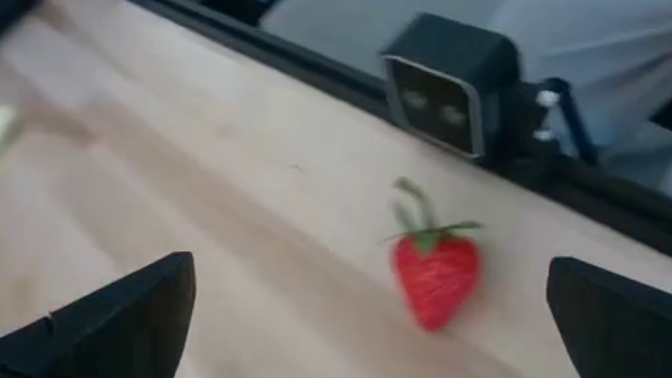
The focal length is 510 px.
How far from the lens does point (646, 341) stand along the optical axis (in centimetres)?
7.9

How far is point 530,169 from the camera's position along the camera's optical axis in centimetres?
20.3

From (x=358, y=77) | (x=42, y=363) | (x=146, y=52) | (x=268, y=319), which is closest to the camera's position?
(x=42, y=363)

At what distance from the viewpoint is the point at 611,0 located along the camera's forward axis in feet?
1.597

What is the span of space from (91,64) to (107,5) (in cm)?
7.0

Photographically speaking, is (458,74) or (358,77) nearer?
(458,74)

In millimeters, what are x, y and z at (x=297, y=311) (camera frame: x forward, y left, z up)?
(210, 16, -51)

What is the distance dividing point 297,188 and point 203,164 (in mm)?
62

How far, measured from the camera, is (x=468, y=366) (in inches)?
6.98

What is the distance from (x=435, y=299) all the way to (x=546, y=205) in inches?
2.43

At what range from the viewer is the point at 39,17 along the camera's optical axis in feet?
1.431

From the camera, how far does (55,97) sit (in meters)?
0.360

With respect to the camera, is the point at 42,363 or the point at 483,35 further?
the point at 483,35

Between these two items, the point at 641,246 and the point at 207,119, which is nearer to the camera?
the point at 641,246

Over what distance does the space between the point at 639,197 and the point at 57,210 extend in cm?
29.8

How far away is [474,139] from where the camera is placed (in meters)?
0.194

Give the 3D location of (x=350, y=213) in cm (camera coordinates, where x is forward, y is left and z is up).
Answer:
(22.6, -0.6, -1.1)

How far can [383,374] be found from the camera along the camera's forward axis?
186 mm

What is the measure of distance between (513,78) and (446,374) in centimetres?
10.7

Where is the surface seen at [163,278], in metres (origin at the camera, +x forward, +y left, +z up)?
(0.091, 0.031, -0.016)

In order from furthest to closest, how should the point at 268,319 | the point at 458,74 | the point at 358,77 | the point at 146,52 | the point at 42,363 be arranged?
1. the point at 146,52
2. the point at 358,77
3. the point at 268,319
4. the point at 458,74
5. the point at 42,363

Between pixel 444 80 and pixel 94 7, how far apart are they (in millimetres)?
350

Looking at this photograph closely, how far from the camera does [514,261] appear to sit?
19.1cm
